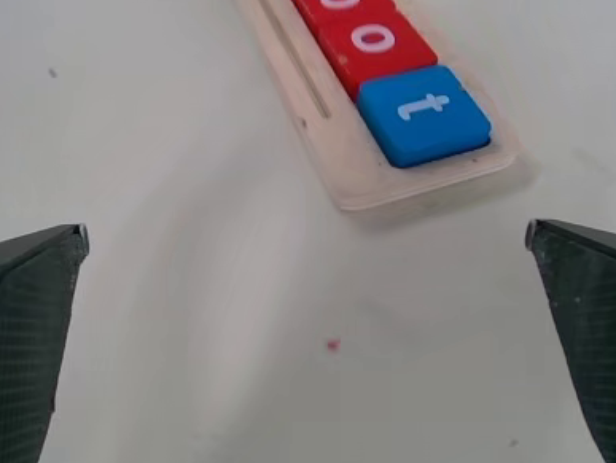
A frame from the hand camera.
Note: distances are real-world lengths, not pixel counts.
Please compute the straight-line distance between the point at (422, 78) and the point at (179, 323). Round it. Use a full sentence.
The direct distance between the point at (422, 78) and the point at (179, 323) works out to 4 inches.

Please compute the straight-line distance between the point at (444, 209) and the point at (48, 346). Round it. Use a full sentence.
The direct distance between the point at (444, 209) and the point at (48, 346) works out to 5 inches.

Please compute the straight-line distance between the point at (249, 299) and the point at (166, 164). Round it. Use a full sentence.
The direct distance between the point at (249, 299) and the point at (166, 164) works out to 2 inches.

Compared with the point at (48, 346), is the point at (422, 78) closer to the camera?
No.

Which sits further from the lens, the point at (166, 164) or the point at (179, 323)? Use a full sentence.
Depth comparison of the point at (179, 323) and the point at (166, 164): the farther is the point at (166, 164).

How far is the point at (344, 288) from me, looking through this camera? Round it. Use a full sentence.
The range from the camera to the point at (344, 288) is 6 inches.

